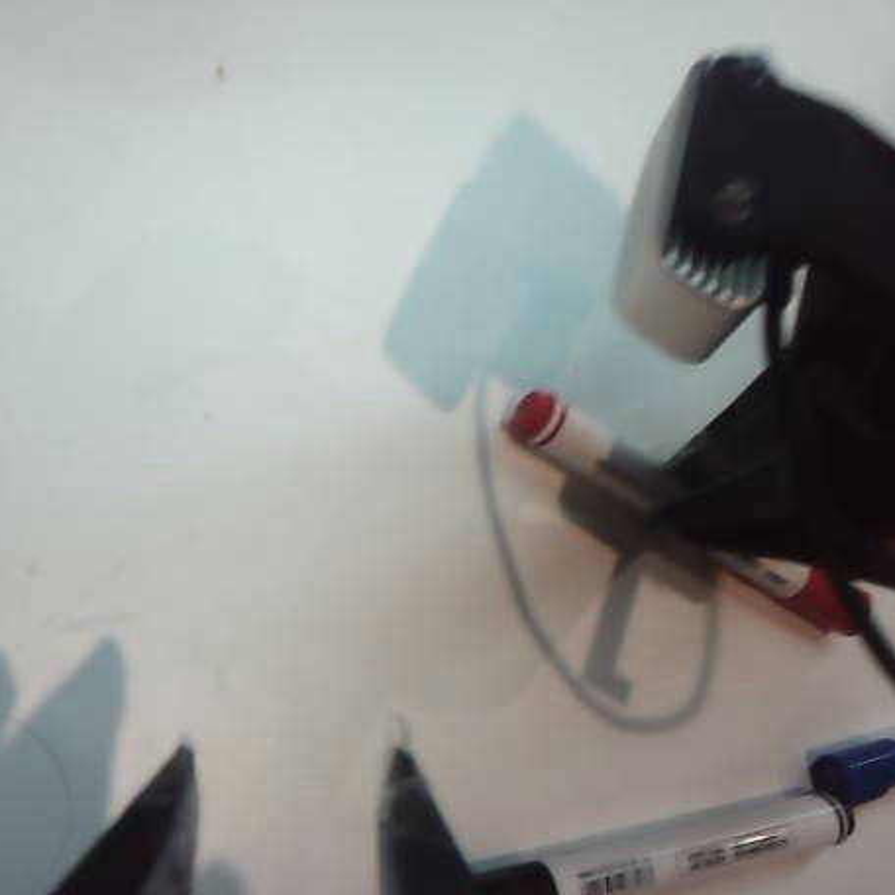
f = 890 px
Report the horizontal and vertical correction that brings the gripper in line with the black marker at (695, 839). Answer: Lining the jaws up with the black marker at (695, 839) requires a translation of 3.7 inches to the right and 5.4 inches down.
From the fingertips, how far forward (along the gripper axis) is the black marker at (695, 839)? Answer: To be level with the black marker at (695, 839), the gripper must still advance 3.8 inches.
